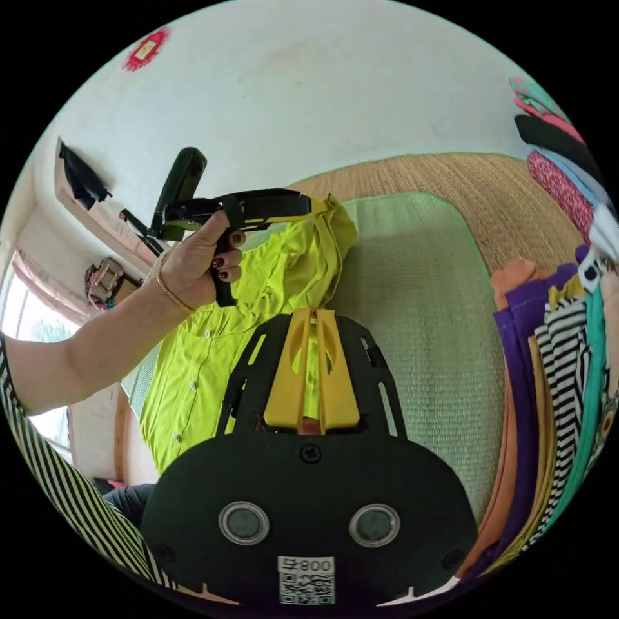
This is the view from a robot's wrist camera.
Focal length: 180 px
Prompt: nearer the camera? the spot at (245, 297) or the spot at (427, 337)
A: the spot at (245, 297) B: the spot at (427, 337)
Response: B

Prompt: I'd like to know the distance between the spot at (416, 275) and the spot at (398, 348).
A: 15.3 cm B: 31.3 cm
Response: A

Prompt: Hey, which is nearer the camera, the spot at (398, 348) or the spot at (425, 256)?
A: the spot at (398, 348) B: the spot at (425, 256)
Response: A

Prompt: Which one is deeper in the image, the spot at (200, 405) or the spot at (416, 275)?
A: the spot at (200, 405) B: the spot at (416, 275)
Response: A

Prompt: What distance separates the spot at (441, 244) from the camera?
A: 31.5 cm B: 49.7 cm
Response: A

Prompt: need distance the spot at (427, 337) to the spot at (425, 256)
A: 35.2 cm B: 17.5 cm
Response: B

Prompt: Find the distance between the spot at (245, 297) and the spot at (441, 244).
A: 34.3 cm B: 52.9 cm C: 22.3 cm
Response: B

